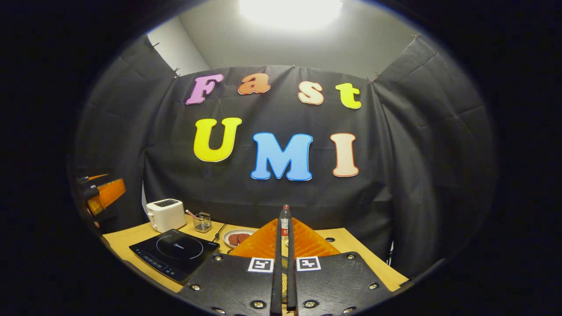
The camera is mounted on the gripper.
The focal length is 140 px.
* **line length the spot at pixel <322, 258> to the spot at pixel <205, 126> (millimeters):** 969
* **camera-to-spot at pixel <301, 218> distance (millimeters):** 759
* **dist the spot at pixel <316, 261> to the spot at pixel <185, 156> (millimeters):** 977
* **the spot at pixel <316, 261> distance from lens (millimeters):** 61
